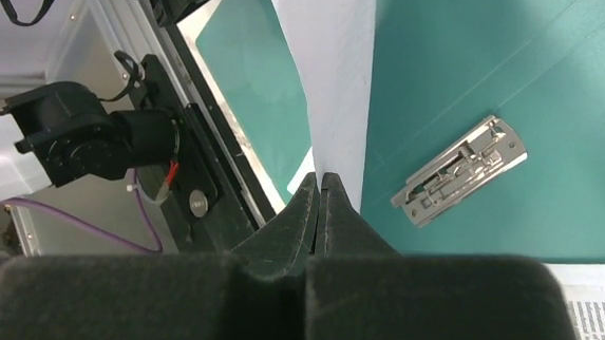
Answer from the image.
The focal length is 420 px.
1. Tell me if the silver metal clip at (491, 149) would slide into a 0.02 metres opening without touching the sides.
No.
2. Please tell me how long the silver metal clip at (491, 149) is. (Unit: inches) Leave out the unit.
3.9
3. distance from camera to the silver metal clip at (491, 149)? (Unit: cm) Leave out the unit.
27.4
